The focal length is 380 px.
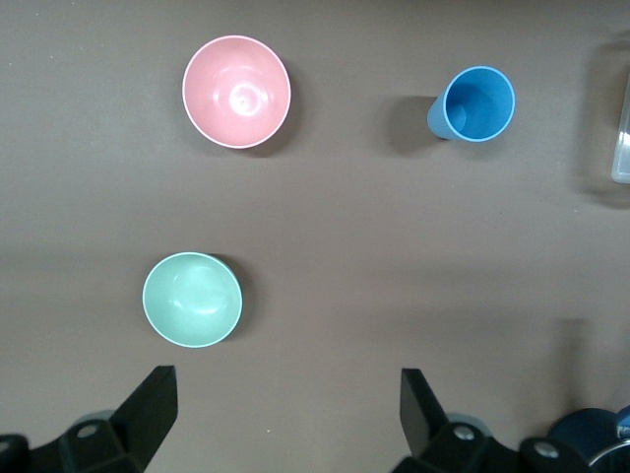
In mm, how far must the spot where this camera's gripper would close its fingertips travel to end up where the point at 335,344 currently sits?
434

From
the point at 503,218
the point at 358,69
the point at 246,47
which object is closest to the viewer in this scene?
the point at 246,47

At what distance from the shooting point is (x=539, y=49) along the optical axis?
52.3 cm

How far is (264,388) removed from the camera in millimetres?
594

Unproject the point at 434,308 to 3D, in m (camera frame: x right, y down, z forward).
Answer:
(0.178, 0.107, 0.577)

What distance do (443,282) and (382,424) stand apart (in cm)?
24.8

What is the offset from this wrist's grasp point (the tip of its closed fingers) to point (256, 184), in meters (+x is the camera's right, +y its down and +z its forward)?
(-0.077, -0.136, 0.382)

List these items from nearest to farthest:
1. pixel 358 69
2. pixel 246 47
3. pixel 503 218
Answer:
pixel 246 47 < pixel 358 69 < pixel 503 218

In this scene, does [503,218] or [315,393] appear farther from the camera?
[315,393]

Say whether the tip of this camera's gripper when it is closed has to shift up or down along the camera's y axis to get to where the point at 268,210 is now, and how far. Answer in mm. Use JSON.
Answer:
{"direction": "up", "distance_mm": 100}

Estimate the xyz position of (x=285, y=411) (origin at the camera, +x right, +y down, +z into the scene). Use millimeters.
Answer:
(-50, 274, 600)

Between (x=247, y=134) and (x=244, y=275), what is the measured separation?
0.20 metres

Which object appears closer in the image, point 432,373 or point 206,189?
point 206,189

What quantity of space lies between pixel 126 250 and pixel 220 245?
5.52 inches

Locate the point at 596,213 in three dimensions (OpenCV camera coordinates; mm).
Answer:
(412, -37, 558)

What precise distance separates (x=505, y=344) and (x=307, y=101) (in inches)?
18.58

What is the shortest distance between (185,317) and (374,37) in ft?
1.58

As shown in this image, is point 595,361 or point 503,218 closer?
point 503,218

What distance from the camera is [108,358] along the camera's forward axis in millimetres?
583

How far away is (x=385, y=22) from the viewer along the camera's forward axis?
0.52m

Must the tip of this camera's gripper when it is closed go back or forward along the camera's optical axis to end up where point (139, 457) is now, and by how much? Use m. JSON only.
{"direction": "back", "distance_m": 0.046}

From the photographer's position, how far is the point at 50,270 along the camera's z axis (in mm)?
561

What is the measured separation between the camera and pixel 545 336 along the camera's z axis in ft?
1.92

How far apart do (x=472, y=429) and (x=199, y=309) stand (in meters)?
0.52

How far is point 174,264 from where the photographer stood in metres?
0.55

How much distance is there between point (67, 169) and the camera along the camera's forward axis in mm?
539

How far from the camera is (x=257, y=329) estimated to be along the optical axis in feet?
1.90
